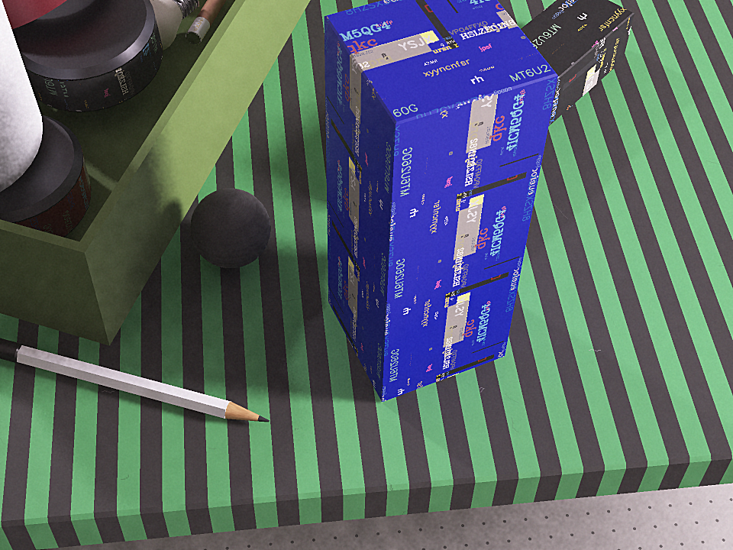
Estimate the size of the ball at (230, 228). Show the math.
Actual size ≈ 4.2 cm
Edge pixels: (230, 188), (230, 267)
Size in the image = 267 − 188 = 79 px
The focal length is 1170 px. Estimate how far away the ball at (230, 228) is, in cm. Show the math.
Distance = focal length × actual size ÷ size in the image = 1170 × 4.2 ÷ 79 = 62.2 cm
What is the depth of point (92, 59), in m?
0.654
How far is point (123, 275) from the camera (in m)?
0.596
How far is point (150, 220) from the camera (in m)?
0.612
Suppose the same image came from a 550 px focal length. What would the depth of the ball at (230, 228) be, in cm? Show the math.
Distance = focal length × actual size ÷ size in the image = 550 × 4.2 ÷ 79 = 29.2 cm
